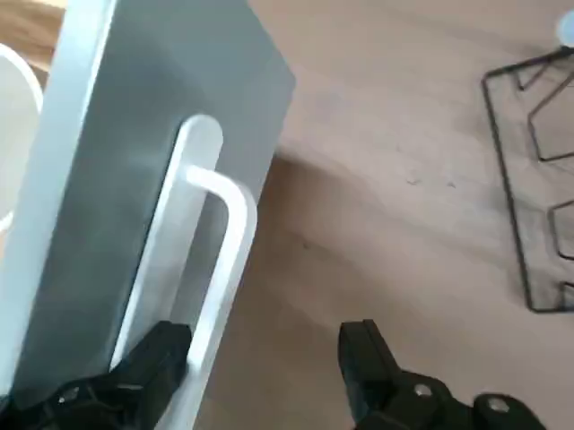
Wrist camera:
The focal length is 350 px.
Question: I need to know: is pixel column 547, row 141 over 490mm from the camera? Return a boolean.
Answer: False

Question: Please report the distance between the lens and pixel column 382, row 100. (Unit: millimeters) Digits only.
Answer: 361

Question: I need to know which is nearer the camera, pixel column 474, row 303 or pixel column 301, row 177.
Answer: pixel column 474, row 303

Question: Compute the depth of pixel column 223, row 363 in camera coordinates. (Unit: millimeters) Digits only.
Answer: 413

